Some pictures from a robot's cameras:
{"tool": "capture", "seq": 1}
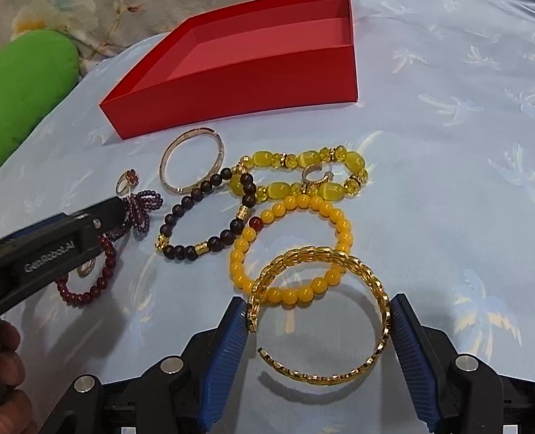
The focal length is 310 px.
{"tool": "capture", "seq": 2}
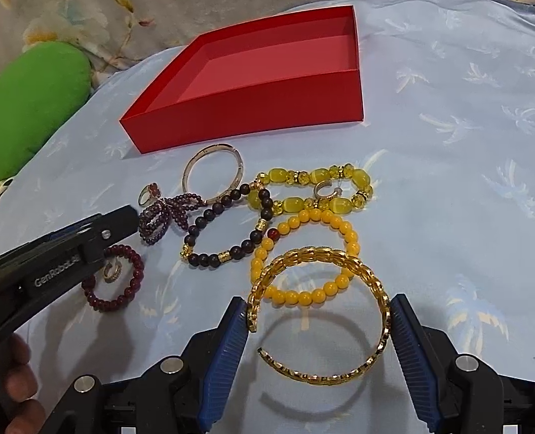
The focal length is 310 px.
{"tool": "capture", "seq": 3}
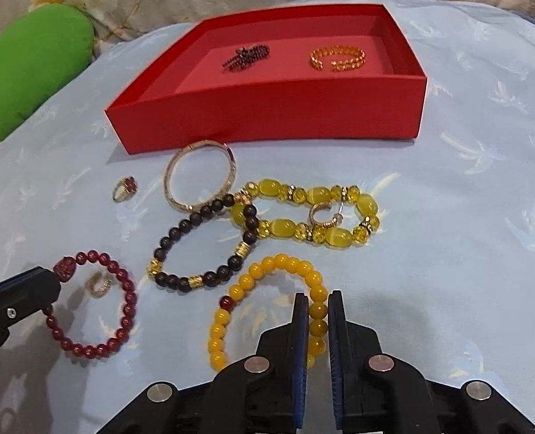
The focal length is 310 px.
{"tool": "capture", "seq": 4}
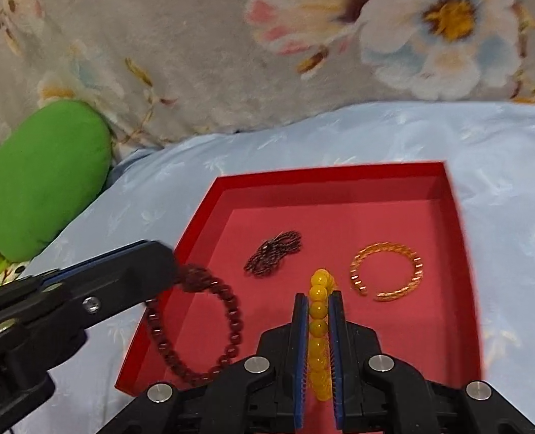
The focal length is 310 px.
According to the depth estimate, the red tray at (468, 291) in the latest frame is 0.167 m from the camera.
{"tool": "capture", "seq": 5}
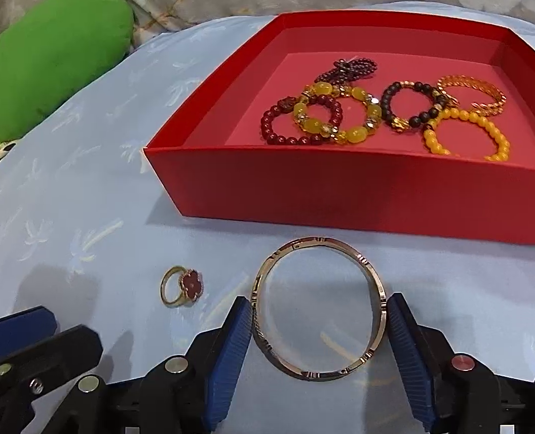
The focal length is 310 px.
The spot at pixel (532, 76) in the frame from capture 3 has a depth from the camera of 0.246 m.
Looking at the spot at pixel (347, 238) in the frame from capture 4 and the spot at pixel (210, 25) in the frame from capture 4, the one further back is the spot at pixel (210, 25) in the frame from capture 4.
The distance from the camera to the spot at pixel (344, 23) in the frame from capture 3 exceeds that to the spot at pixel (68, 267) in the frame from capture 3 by 0.186 m.
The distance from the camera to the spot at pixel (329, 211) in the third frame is 0.173 m.
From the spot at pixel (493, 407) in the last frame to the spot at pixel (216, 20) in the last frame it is 0.530 m.
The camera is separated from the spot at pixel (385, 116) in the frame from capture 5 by 0.194 m.
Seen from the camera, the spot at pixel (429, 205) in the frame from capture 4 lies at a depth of 0.277 m.
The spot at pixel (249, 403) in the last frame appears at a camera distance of 0.106 m.
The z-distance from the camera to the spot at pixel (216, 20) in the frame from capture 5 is 0.420 m.
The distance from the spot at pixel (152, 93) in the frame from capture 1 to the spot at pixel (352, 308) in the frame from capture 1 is 0.230 m.
